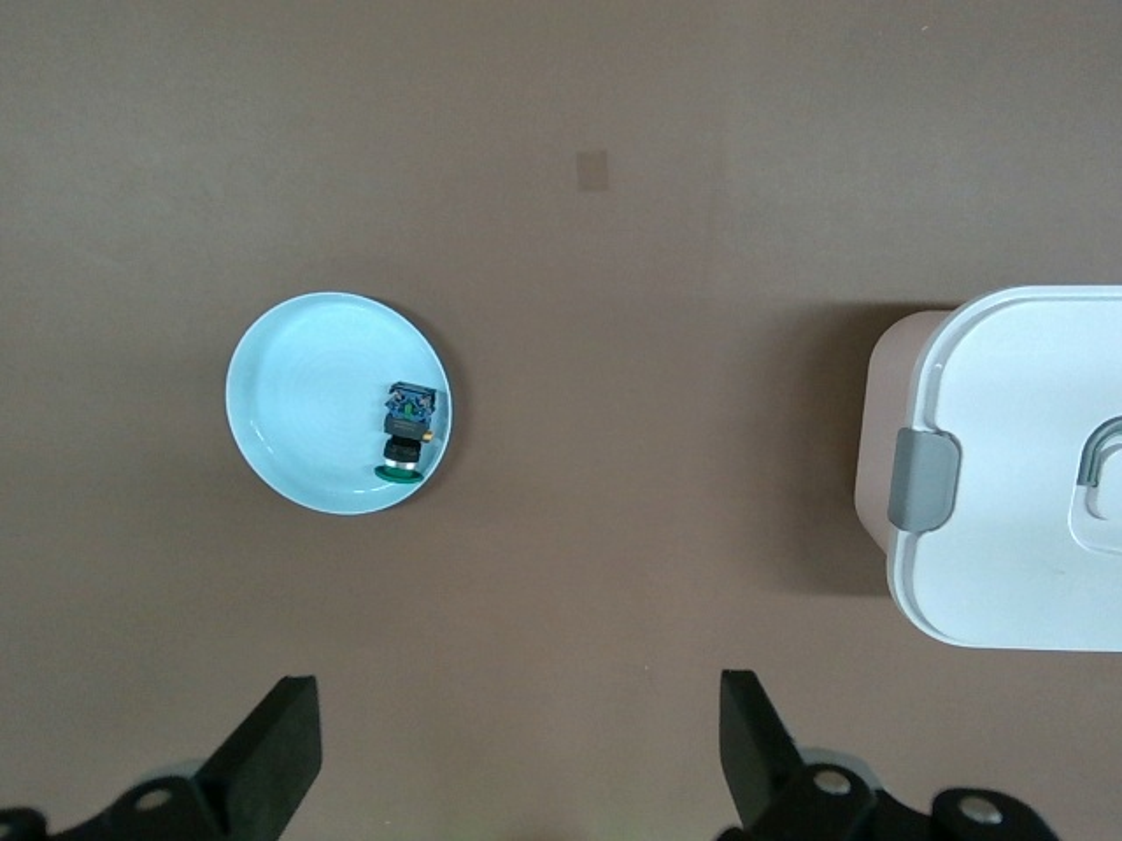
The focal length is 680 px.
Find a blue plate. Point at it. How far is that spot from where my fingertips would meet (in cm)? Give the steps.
Where the fingertips would meet: pixel (523, 684), depth ≈ 16.4 cm
Blue plate: pixel (318, 363), depth ≈ 55.8 cm
Forward = object depth − fingertip depth = 55.8 − 16.4 = 39.4 cm
Right of the fingertips ≈ -19.4 cm
Down from the fingertips ≈ -11.5 cm
Straight-line distance = √(forward² + right² + down²) = √(39.4² + (-19.4)² + (-11.5)²) = 45.4 cm
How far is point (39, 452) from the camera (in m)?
0.584
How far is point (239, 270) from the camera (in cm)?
54.4
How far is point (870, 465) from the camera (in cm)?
52.4
